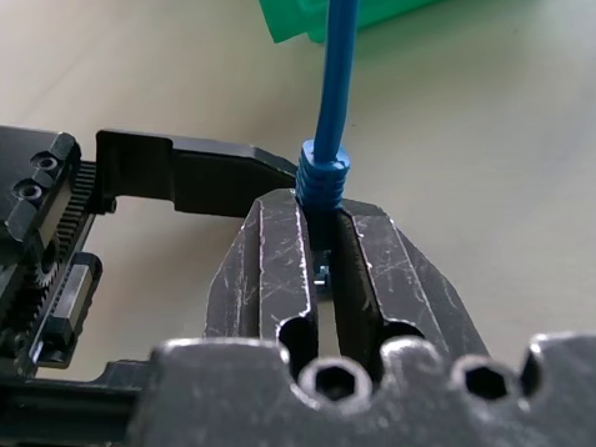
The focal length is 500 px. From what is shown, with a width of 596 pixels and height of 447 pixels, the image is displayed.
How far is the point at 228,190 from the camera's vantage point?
0.153 meters

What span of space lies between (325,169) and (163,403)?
0.148ft

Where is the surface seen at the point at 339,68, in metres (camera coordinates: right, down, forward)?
(0.006, -0.024, 0.077)

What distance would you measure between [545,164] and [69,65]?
0.811ft

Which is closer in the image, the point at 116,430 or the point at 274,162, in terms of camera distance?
the point at 116,430

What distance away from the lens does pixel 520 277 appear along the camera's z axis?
0.131 metres

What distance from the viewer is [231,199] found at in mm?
155

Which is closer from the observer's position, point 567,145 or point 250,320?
point 250,320

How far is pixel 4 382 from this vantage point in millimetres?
94

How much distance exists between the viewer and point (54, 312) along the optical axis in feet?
0.392

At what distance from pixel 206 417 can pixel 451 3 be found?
198 mm

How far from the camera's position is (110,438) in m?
0.097

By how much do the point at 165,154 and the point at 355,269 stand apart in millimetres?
88

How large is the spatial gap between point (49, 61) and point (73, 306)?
0.712 ft

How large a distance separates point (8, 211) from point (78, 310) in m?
0.034

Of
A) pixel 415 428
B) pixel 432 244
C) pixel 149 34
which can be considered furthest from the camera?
pixel 149 34

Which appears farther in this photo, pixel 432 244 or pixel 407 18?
pixel 407 18

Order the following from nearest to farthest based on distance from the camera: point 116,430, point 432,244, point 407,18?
1. point 116,430
2. point 432,244
3. point 407,18

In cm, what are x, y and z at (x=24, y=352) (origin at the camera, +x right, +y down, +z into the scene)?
(-6.0, 2.8, 10.7)

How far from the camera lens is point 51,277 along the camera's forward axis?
4.67 inches

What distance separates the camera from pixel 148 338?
0.153 m

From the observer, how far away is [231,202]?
0.156 metres

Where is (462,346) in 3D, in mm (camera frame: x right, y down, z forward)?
(21, 16, 65)
